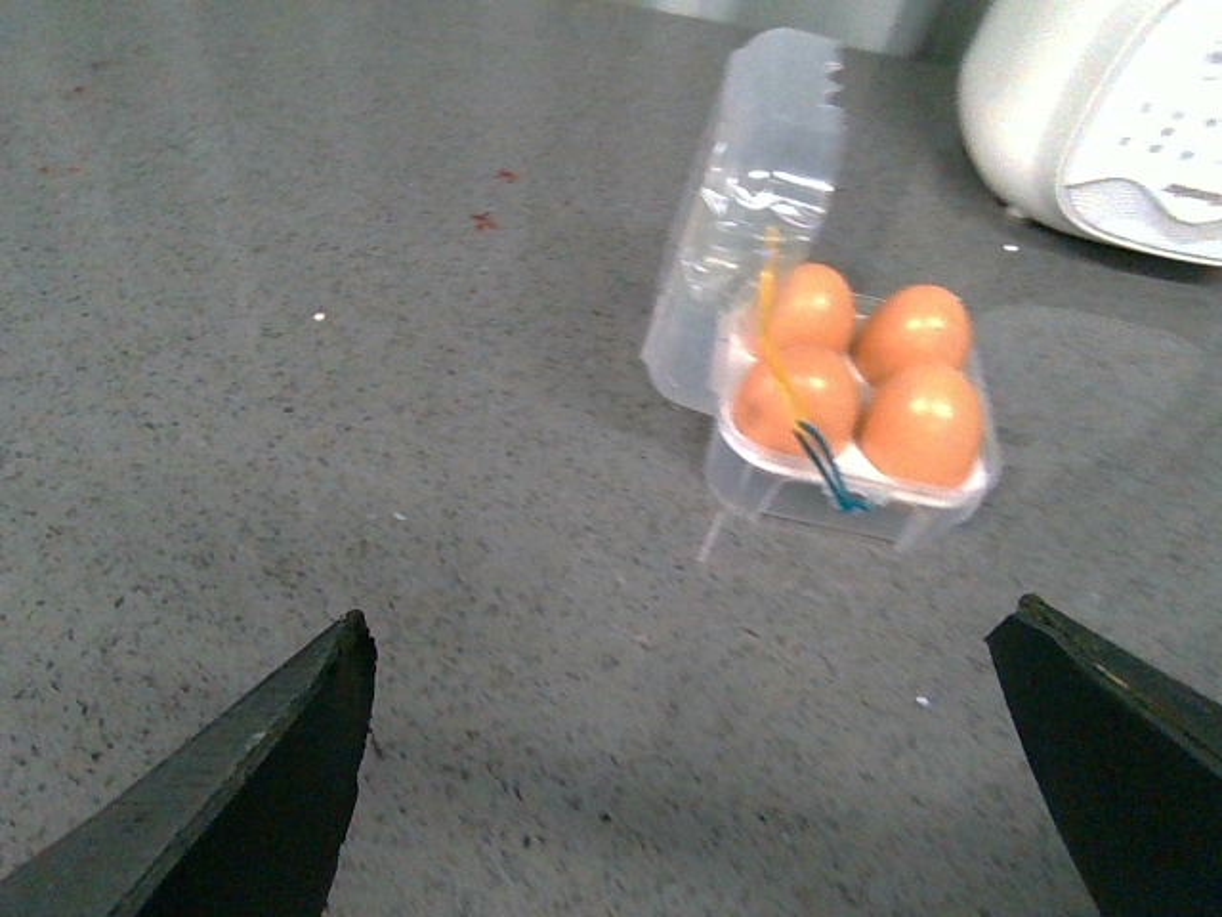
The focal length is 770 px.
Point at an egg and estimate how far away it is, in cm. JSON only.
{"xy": [923, 425], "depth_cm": 25.4}
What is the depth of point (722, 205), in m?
0.201
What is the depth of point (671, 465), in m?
0.294
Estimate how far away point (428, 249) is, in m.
0.365
